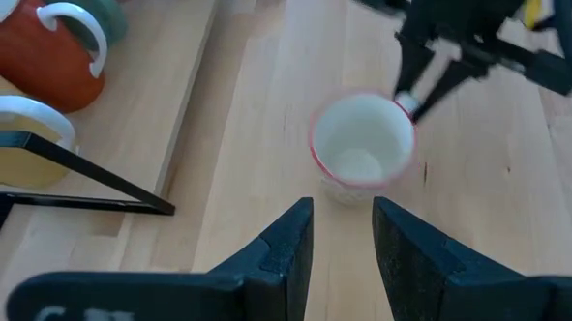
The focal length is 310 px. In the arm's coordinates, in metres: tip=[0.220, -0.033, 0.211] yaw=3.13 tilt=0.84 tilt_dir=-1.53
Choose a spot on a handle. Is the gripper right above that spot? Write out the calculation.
Handle: at (61, 9)
Where the gripper would land: (337, 280)
Error right in the image ≈ -0.247 m
Error up in the image ≈ 0.218 m
Image right, in the arm's axes = (cos(yaw), sin(yaw)) = (cos(3.13), sin(3.13)) = (-1.000, 0.012)
Image up, in the arm's axes = (-sin(yaw), cos(yaw)) = (-0.012, -1.000)
Move = error right × image right + error up × image up = -0.247 × (-1.000, 0.012) + 0.218 × (-0.012, -1.000) = (0.244, -0.221) m
Target = tip + move = (0.220, -0.033) + (0.244, -0.221) = (0.464, -0.254) m
Length of the move = √(0.244² + (-0.221)²) = 0.329 m
Lined up (within 0.02 m)? 0.329 ≥ 0.02, so no
